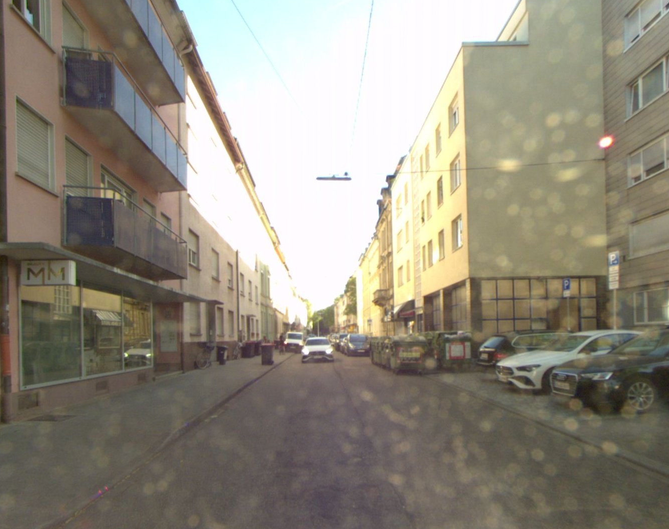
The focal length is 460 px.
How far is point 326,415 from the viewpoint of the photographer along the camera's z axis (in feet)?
29.0

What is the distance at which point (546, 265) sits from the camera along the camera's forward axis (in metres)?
19.9

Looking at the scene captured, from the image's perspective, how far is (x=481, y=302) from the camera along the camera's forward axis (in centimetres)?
1965

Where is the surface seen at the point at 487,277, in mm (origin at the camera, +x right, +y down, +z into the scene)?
(6458, 649, 19766)

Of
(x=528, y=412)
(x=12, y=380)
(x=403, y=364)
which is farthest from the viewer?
(x=403, y=364)

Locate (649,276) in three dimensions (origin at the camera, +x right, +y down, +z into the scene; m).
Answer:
(11.77, 0.55, 17.52)

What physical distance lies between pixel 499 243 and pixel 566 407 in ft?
38.3

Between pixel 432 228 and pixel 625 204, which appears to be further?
pixel 432 228

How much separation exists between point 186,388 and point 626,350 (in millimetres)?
10821

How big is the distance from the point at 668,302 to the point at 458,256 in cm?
810

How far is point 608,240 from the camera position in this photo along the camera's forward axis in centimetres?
2017

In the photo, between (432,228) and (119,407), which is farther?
(432,228)

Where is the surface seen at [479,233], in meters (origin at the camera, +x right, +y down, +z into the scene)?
(6.14, -1.20, 20.09)

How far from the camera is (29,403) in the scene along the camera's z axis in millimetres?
7487

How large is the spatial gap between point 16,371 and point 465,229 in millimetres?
17502

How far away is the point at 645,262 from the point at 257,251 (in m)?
27.3

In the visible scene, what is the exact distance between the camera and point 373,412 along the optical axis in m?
9.03

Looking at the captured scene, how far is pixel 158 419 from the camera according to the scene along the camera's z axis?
318 inches

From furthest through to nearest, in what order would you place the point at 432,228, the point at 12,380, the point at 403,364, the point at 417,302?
the point at 417,302 > the point at 432,228 > the point at 403,364 > the point at 12,380

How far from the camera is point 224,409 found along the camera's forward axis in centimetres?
990

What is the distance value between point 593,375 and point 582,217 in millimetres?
14070

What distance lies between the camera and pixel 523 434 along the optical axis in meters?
7.14

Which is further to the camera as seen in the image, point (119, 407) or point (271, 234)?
point (271, 234)
